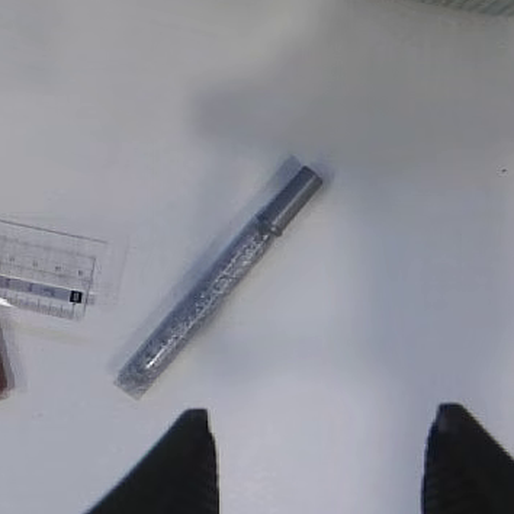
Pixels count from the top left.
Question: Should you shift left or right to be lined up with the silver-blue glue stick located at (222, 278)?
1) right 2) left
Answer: 2

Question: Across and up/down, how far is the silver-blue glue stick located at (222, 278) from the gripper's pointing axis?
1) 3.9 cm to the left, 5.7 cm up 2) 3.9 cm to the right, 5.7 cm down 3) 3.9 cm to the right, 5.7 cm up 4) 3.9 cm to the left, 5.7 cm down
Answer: 4

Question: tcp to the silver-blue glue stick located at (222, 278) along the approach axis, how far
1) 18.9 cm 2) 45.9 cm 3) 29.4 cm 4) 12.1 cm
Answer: 1

